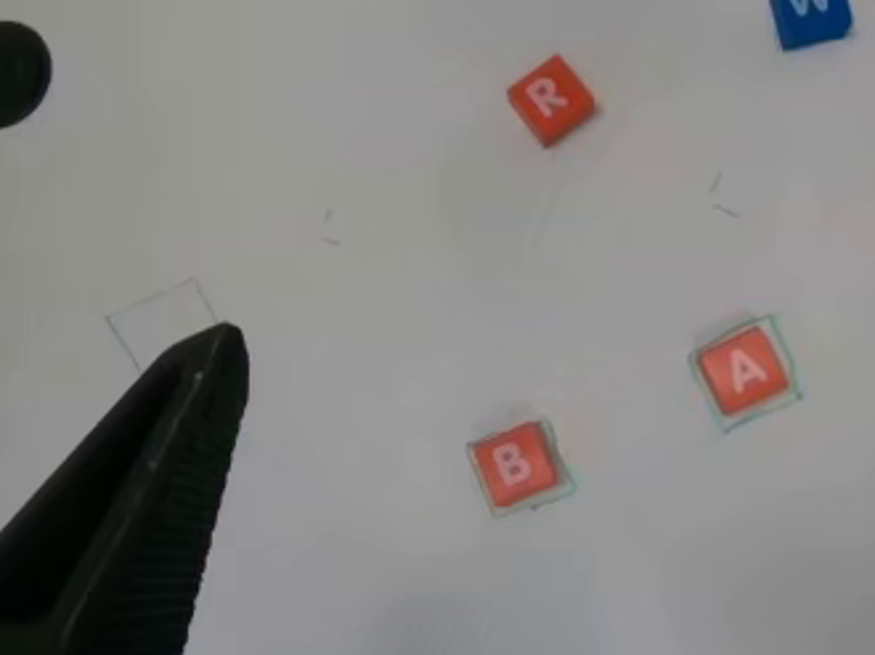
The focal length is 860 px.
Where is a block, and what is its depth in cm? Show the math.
Position in the image: (550, 96)
Opposite edges: (530, 72), (574, 128)
Size in the image = √((574 − 530)² + (128 − 72)²) = 71 px
True size ≈ 3.4 cm
Depth = focal length × true size / size in the image = 860 × 3.4 / 71 = 41.2 cm
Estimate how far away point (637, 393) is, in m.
0.393
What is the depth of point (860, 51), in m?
0.402
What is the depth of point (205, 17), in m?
0.435
